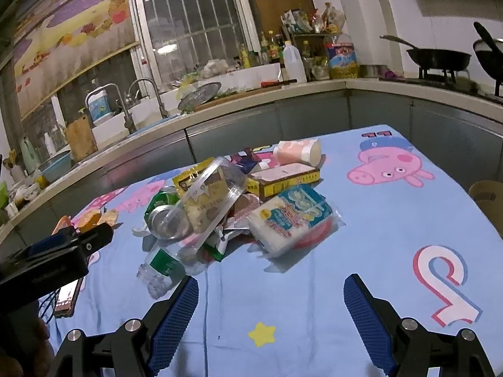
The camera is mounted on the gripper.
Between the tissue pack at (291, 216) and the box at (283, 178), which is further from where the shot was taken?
The box.
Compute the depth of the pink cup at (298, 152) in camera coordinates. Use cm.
41.3 cm.
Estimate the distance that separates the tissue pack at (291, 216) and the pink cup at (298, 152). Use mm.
190 mm.
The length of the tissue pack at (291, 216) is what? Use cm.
10.3 cm.
